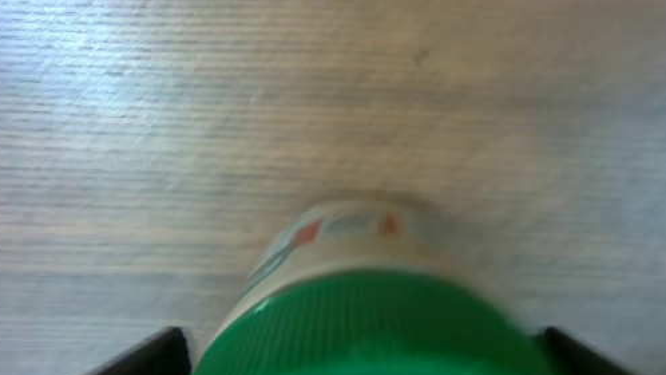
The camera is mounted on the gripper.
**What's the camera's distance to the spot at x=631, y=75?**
The depth is 11.6 centimetres.

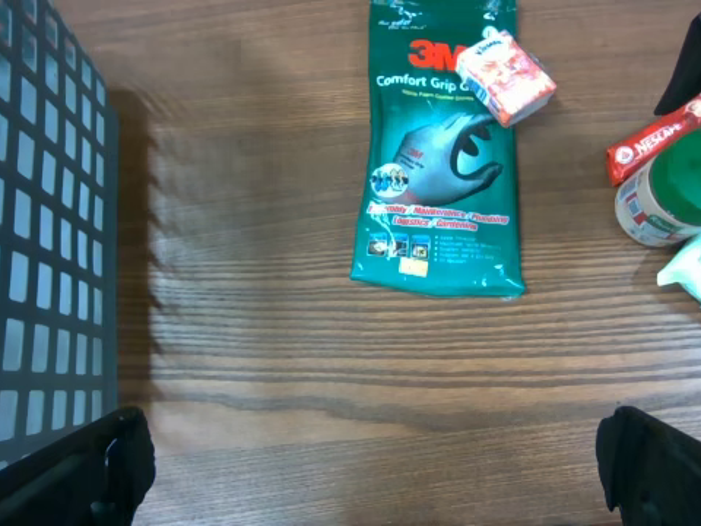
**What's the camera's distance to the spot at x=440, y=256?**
The depth is 37.4 centimetres.

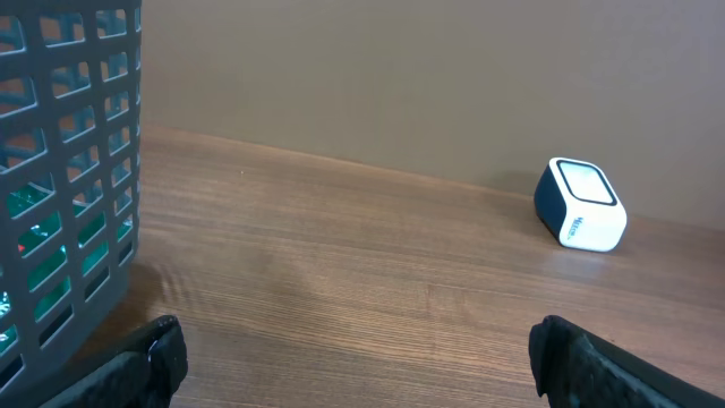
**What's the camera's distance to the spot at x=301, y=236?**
The depth is 41.7 centimetres.

